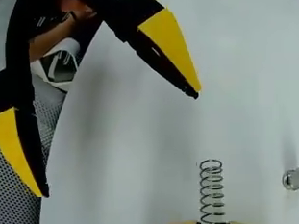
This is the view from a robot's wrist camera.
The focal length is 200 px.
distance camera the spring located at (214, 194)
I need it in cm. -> 13.7
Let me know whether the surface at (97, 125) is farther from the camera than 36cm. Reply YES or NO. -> NO
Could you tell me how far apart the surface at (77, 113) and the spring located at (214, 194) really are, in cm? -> 16.5
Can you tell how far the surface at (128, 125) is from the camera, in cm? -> 19.2
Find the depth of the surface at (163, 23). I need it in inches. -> 4.1
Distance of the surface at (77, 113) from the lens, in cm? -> 22.0
